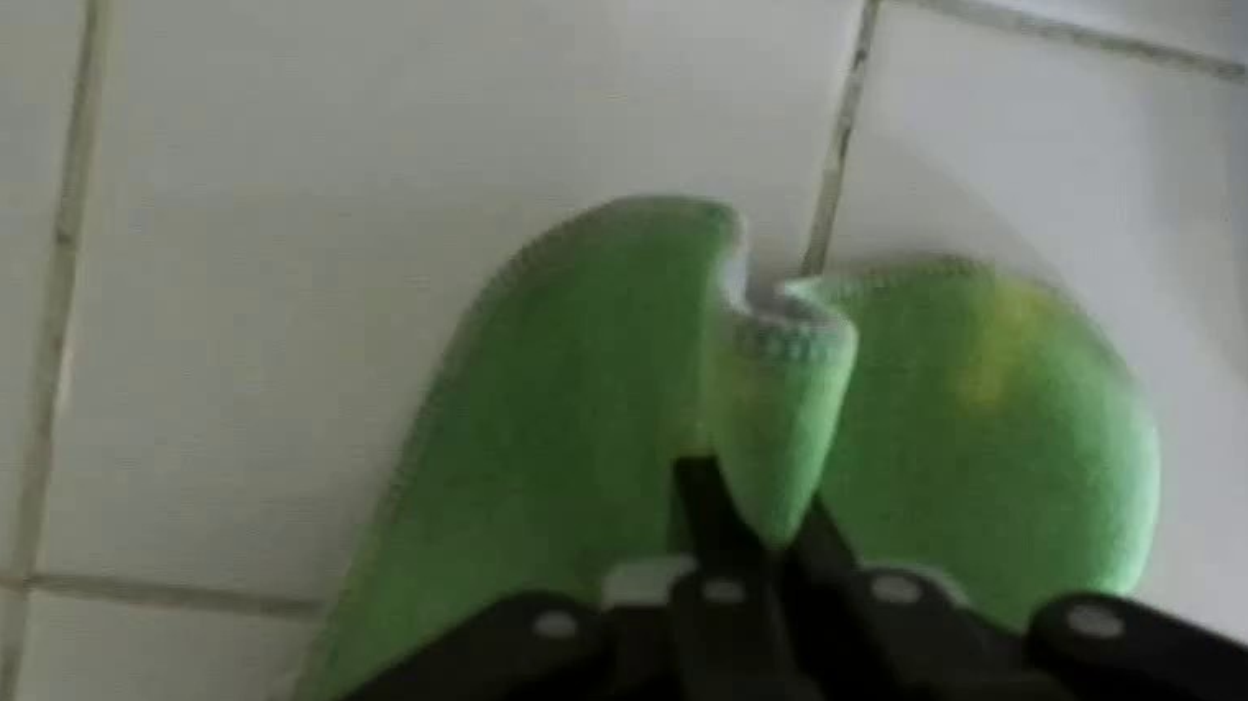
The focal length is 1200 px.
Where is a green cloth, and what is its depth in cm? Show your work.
Pixel: (912, 386)
Endpoints: (400, 465), (1128, 375)
Apparent size = √((1128 − 400)² + (465 − 375)²) = 734 px
Real size ≈ 11.8 cm
Depth = focal length × real size ÷ apparent size = 1200 × 11.8 ÷ 734 = 19.3 cm
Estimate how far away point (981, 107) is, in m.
0.19
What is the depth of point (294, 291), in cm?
17.9
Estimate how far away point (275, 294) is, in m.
0.18
